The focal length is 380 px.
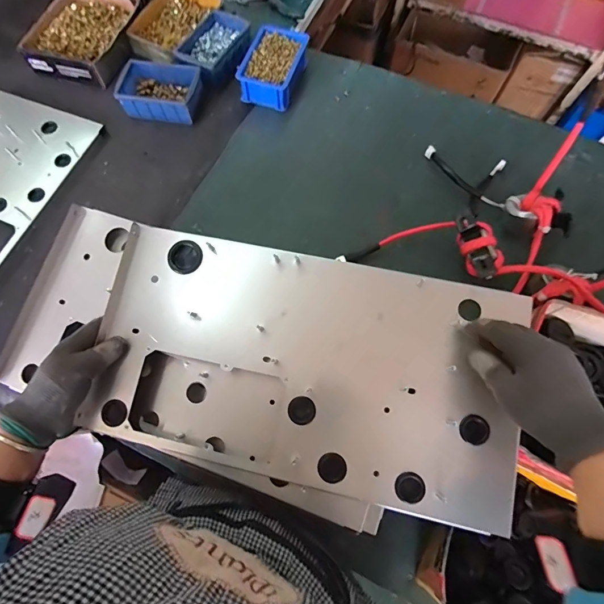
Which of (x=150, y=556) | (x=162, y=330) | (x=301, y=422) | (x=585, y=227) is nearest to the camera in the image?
(x=150, y=556)

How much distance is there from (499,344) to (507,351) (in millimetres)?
12

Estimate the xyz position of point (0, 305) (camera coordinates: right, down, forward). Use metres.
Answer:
(-0.485, 0.005, 0.588)

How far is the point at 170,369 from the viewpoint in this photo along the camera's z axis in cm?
45.5

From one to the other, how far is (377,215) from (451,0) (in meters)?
1.395

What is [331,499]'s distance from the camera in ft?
1.280

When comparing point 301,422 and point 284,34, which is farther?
point 284,34

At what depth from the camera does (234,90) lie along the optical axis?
74.3 centimetres

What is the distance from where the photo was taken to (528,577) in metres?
0.436

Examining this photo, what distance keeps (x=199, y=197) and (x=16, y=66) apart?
1.652ft

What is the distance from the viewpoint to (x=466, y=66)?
1467 millimetres

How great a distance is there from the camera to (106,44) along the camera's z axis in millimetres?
753

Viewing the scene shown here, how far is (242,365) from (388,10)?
1646 millimetres

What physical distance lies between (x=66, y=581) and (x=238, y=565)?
4.72 inches

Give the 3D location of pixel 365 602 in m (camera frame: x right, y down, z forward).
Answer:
(0.068, 0.326, 0.407)

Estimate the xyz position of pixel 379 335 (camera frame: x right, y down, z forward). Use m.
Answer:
(0.086, 0.038, 0.422)

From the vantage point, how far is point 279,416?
0.422 m

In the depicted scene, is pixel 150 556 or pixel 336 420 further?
pixel 336 420

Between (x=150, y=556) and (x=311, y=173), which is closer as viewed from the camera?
(x=150, y=556)

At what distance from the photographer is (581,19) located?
53.11 inches

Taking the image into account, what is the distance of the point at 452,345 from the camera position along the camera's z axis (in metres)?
0.408

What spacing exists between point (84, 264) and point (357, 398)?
386 mm

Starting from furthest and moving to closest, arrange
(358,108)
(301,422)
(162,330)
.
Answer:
(358,108) → (162,330) → (301,422)
